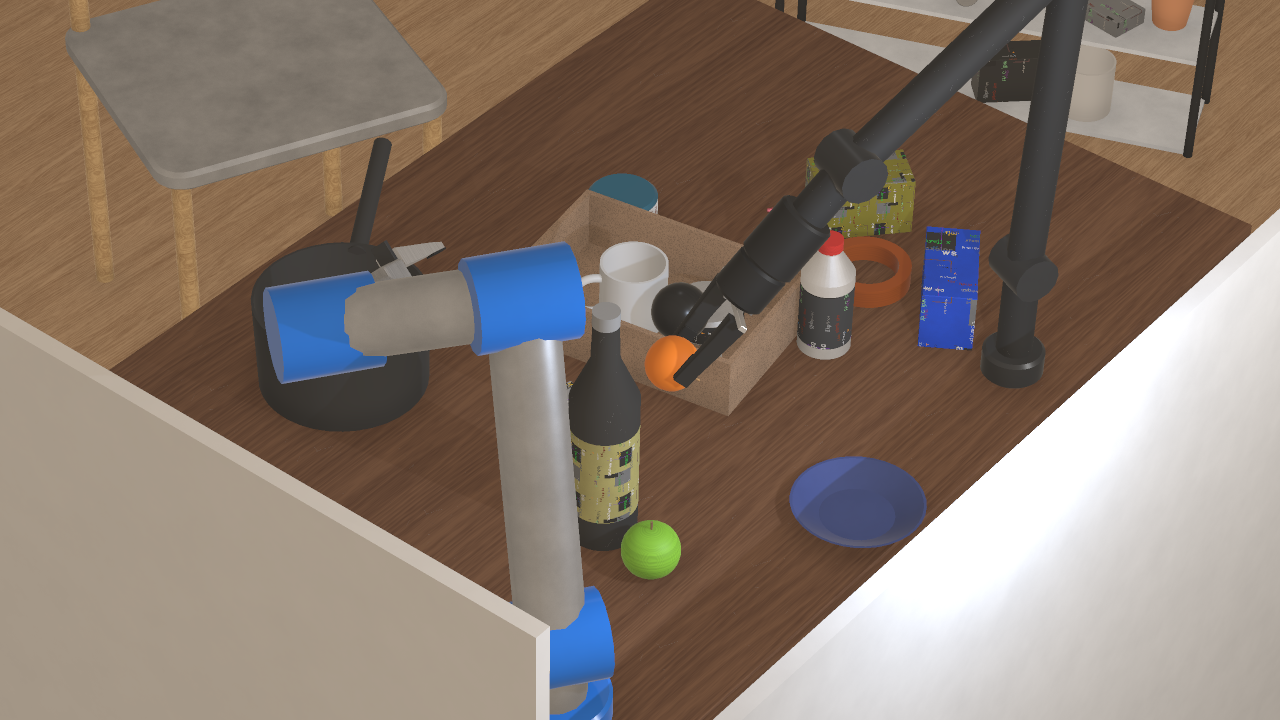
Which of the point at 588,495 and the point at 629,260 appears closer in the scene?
the point at 588,495

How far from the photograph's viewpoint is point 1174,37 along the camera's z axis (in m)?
5.576

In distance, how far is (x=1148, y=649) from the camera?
388.7 cm

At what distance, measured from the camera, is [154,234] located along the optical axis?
17.790 ft

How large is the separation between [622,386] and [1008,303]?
0.527 meters

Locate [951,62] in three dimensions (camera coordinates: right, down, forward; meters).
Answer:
(0.323, -0.309, 3.632)

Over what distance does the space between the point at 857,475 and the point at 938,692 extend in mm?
456

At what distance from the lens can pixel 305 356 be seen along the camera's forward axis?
337.3cm

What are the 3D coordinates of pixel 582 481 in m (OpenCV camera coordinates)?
(-0.061, 0.129, 3.707)

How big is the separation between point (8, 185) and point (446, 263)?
1578mm

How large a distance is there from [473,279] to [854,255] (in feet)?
3.065

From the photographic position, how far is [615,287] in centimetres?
399.5

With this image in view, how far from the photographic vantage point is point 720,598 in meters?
3.708

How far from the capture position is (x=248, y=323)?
404.7cm

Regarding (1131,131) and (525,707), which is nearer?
(525,707)

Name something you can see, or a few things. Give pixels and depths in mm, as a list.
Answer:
- bottle (605, 437): 3658 mm
- box (949, 288): 4001 mm

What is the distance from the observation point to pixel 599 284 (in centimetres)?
403.0
